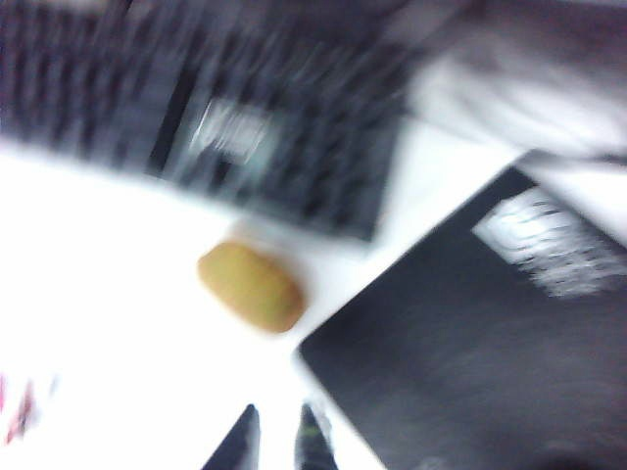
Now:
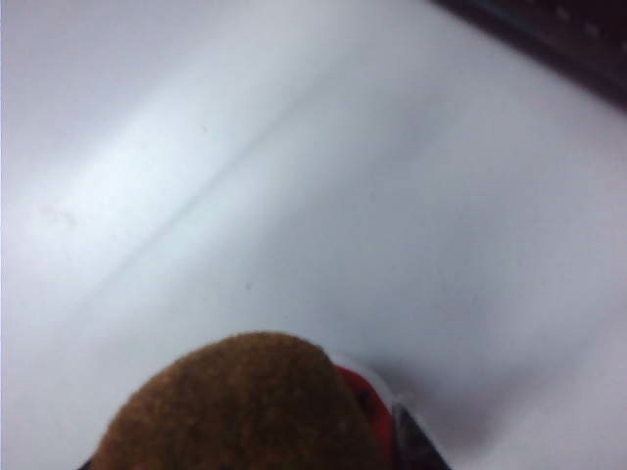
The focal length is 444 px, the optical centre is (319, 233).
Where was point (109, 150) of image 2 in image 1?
out of view
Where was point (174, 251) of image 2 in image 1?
out of view
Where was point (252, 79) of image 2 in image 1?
out of view
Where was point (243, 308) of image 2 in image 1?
out of view
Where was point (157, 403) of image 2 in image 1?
on the gripper
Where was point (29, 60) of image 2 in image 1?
out of view
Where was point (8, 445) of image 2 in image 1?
out of view
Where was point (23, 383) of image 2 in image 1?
out of view
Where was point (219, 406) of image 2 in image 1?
on the gripper
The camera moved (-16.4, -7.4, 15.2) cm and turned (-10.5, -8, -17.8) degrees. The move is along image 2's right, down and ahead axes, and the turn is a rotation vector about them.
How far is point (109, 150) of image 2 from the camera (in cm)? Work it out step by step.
Match in image 1: out of view, so can't triangulate
Estimated depth ≈ 19.9 cm
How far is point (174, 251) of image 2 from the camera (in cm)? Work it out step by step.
Match in image 1: out of view, so can't triangulate
Estimated depth ≈ 18.8 cm
